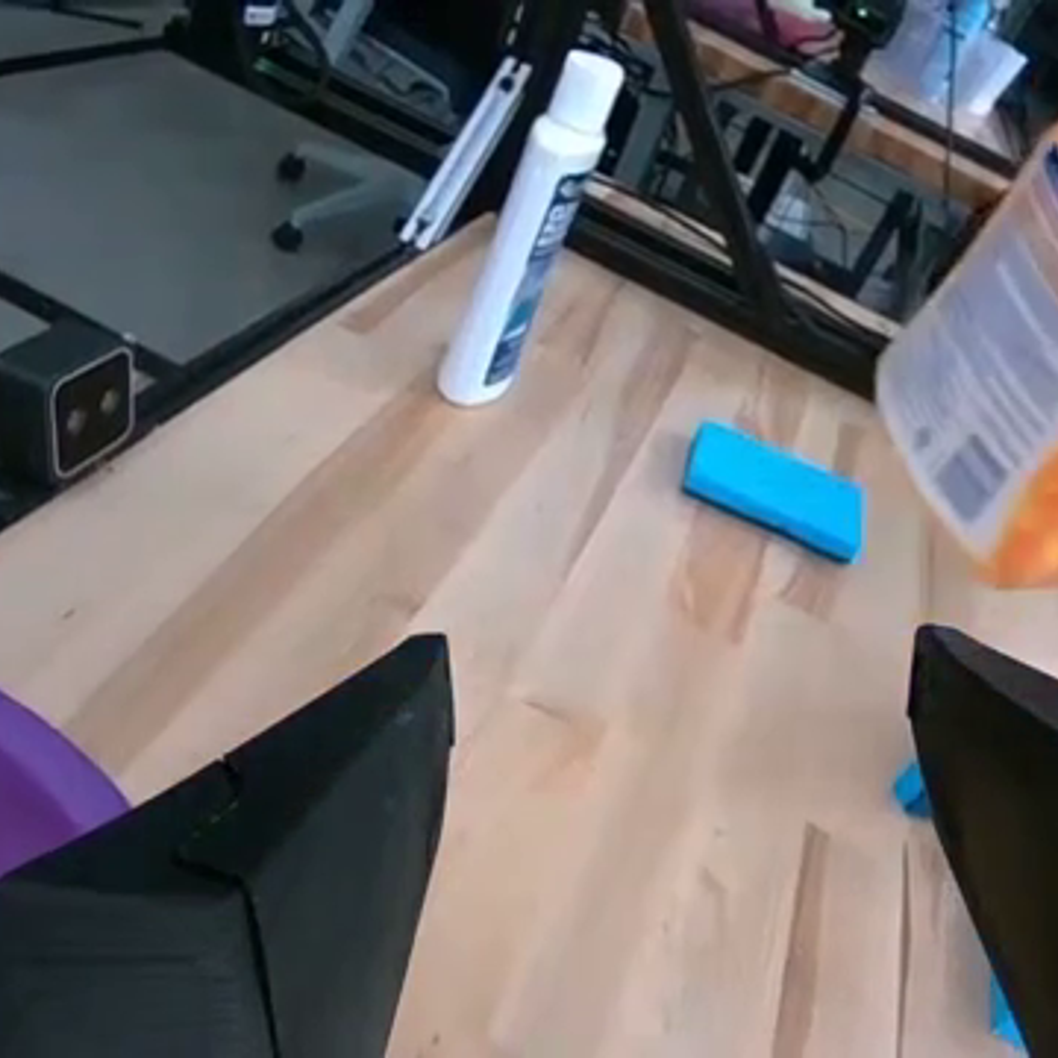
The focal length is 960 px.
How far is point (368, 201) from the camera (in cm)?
262.8
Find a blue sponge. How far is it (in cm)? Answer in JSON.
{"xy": [747, 480], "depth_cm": 53.1}
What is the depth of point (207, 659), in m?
0.334
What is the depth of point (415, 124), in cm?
73.1
